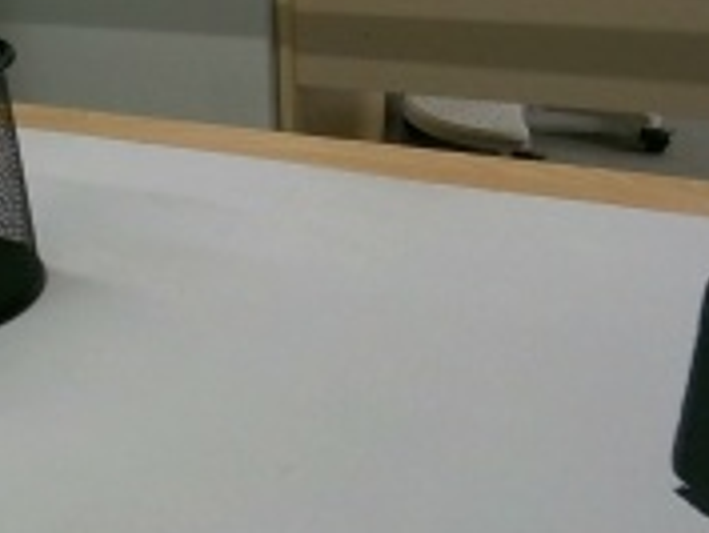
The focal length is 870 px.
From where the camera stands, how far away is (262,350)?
1.047ft

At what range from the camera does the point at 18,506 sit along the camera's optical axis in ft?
0.790

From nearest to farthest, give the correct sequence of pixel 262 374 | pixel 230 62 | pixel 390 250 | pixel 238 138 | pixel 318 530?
pixel 318 530 < pixel 262 374 < pixel 390 250 < pixel 238 138 < pixel 230 62

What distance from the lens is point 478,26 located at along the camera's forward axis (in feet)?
4.816

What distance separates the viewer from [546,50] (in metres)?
1.454

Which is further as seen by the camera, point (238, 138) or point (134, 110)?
point (134, 110)

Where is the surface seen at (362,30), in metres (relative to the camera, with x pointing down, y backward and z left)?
(-0.411, -1.533, -0.009)

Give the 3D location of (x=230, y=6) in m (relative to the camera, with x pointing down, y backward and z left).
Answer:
(-0.467, -1.541, 0.224)

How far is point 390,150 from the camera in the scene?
55.3 centimetres

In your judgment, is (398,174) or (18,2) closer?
(398,174)

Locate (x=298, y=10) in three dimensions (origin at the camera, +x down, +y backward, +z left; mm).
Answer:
(-455, -1547, 103)

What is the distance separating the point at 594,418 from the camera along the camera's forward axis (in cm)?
29.1

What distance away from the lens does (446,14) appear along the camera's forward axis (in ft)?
4.830

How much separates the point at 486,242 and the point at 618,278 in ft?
0.185

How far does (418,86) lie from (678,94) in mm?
403

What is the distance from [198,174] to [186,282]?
11.9 cm

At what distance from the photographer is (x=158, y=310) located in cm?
34.1

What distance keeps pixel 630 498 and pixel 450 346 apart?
0.283 feet

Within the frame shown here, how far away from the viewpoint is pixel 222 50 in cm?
158.4

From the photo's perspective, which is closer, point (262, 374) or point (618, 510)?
point (618, 510)

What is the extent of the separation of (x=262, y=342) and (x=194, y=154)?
0.202 m

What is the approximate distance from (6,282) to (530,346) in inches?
7.86

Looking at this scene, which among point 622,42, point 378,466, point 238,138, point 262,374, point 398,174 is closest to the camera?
point 378,466
